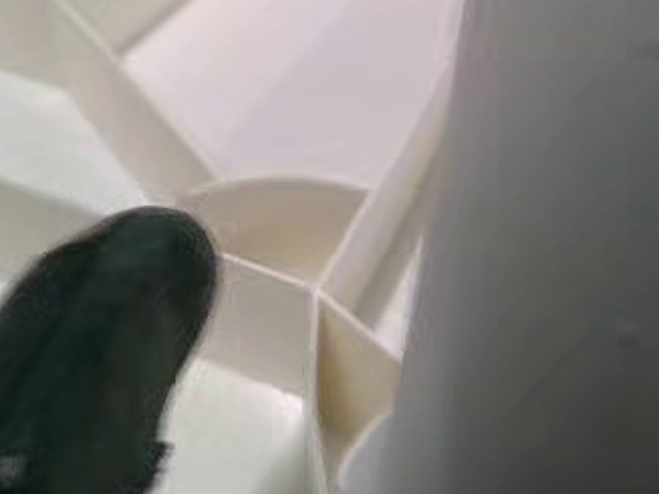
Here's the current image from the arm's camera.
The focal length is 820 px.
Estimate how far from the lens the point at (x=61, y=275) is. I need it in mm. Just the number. 76
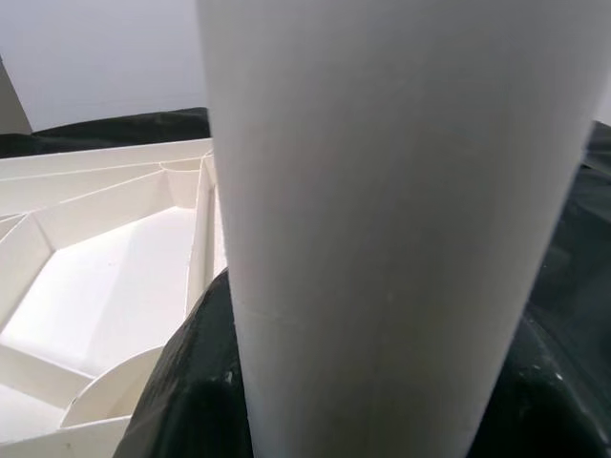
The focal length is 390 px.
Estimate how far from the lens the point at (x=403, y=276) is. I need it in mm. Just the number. 52
